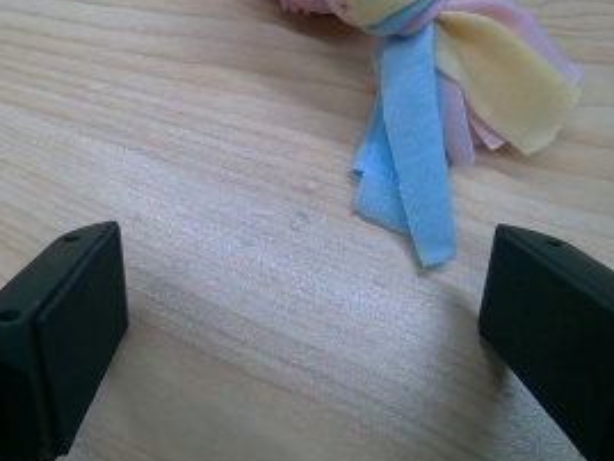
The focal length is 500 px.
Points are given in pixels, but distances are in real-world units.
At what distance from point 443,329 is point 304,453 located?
0.123 feet

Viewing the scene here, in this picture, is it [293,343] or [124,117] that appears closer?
[293,343]

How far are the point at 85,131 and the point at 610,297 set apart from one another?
0.373 ft

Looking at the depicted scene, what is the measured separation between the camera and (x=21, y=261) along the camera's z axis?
4.03 inches

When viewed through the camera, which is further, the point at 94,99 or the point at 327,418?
the point at 94,99

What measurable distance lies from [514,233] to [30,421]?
0.257 feet

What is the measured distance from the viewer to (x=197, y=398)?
9.3 cm

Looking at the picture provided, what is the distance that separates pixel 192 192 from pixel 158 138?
19mm

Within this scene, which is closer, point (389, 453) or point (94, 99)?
point (389, 453)

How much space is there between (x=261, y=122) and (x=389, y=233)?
0.043 meters

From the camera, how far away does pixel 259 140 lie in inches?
4.84

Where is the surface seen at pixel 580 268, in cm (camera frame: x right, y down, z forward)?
(4.1, 0.6, 7.7)

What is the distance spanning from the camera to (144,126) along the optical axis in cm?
12.2

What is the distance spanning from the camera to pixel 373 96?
13.3 centimetres

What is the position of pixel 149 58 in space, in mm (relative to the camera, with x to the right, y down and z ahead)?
(-44, -48, 134)

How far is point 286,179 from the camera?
11.8 centimetres

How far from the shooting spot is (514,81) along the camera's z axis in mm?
113

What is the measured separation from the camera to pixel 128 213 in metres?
0.110

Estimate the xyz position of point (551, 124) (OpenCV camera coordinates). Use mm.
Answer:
(55, -24, 117)

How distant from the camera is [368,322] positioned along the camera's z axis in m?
0.103

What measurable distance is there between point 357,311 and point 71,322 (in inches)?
2.25
